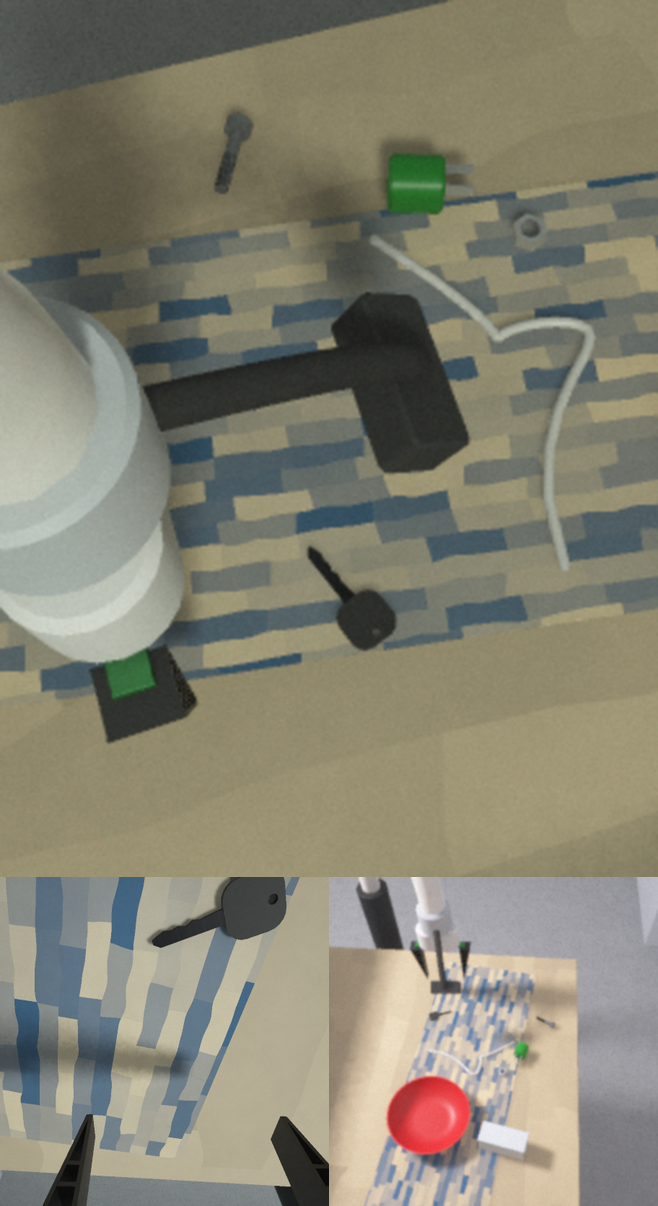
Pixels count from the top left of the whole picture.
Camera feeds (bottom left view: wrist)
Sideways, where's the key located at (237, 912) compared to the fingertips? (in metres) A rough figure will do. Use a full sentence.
The side offset from the fingertips to the key located at (237, 912) works out to 0.02 metres right.
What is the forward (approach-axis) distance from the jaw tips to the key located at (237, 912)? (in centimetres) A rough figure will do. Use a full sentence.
The approach depth from the fingertips to the key located at (237, 912) is about 4 centimetres.
